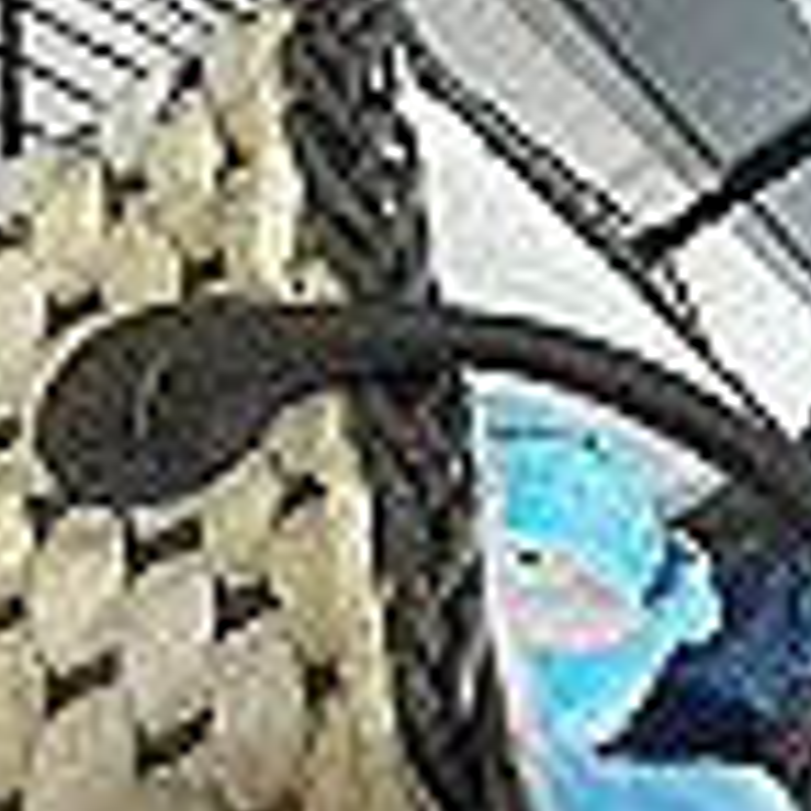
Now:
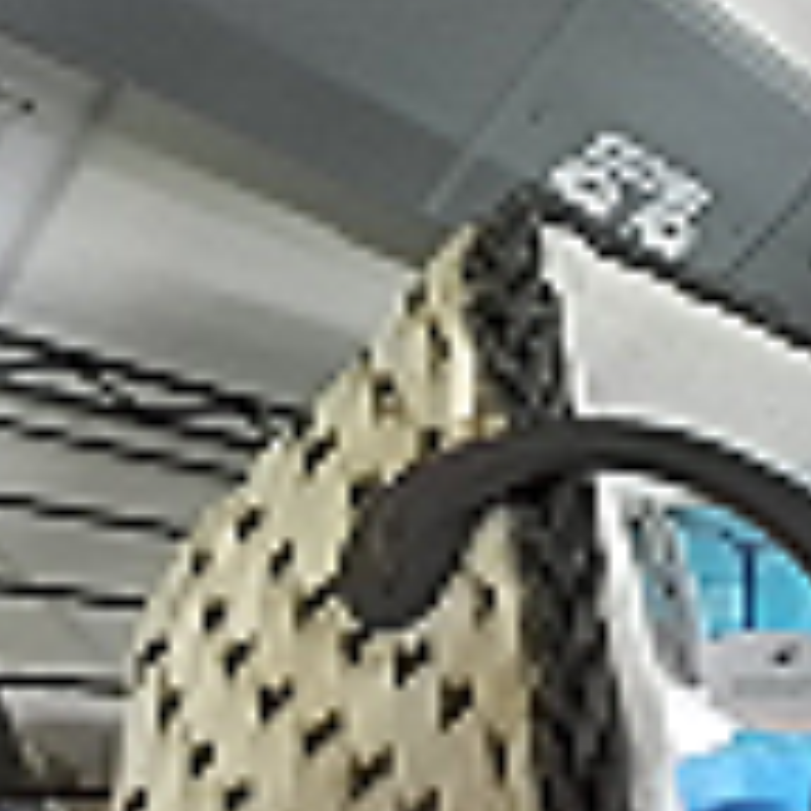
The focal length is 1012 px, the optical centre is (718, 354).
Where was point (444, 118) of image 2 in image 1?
out of view
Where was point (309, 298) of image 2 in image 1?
out of view
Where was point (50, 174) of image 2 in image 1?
out of view
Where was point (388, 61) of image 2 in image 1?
out of view
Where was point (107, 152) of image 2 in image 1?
out of view
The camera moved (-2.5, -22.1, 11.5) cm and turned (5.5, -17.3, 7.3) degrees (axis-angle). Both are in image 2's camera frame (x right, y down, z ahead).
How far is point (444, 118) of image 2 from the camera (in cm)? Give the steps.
Match in image 1: out of view, so can't triangulate
Depth: about 34.6 cm
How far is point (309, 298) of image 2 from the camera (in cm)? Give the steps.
Match in image 1: out of view, so can't triangulate
Depth: about 43.7 cm
